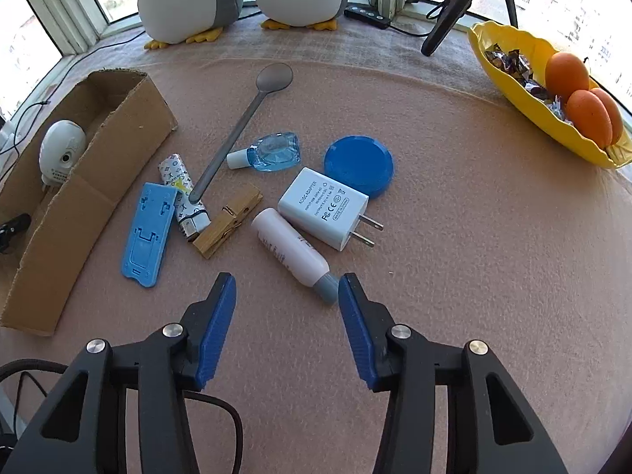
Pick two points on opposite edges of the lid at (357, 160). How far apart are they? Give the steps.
Physical span ≈ 5.0 cm
Opposite edges: (329, 146), (392, 178)
Apparent span = sqrt((392 - 329)^2 + (178 - 146)^2) = 71 px
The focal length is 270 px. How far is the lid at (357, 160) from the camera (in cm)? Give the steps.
Depth = focal length * physical span / apparent span = 270 * 5.0 / 71 = 19.0 cm
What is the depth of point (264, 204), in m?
0.19
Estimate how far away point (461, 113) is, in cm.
20.3
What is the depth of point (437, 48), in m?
0.26
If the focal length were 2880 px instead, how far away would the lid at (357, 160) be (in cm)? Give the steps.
Depth = focal length * physical span / apparent span = 2880 * 5.0 / 71 = 202.8 cm
